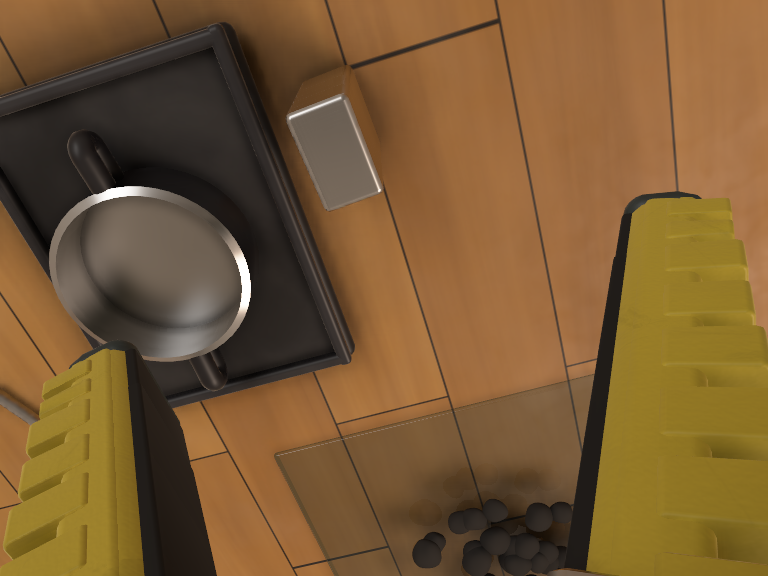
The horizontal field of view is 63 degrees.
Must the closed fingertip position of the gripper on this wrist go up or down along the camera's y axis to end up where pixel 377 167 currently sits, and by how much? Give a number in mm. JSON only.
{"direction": "up", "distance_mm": 61}

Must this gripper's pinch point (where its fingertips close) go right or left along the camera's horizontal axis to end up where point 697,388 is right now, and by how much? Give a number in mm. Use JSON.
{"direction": "right", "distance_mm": 38}

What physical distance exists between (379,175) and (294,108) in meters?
0.045

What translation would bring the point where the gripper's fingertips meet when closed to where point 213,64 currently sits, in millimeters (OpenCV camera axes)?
(-82, -116, 159)

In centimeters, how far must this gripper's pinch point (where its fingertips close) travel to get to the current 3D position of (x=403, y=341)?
26.0

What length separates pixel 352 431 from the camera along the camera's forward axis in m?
0.433

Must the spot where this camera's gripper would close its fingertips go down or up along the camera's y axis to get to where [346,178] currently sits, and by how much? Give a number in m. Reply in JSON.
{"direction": "up", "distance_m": 0.055}

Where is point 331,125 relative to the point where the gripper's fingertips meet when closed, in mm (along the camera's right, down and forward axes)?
(-21, -75, 115)

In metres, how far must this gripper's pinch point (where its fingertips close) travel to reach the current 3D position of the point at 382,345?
0.261

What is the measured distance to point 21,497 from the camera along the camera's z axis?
0.099 m

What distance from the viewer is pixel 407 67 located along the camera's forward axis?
0.320m

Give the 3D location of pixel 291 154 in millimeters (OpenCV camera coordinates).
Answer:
(-51, -73, 340)

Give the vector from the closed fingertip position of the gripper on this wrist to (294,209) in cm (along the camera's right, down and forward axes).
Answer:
(-4.8, -5.1, 19.4)

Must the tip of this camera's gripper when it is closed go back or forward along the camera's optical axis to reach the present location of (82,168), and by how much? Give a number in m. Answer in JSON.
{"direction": "forward", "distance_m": 0.146}

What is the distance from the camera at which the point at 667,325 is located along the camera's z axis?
88 mm

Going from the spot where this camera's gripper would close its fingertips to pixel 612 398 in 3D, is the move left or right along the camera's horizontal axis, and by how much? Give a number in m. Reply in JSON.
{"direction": "right", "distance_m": 0.030}

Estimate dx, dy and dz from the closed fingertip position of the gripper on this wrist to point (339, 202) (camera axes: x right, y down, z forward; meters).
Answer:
(-0.019, -0.046, 0.131)

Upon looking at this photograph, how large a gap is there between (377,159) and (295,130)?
0.045 m

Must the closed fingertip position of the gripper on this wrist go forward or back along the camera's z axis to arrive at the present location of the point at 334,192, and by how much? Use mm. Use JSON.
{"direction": "forward", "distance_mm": 129}

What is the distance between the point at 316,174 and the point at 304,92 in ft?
0.156
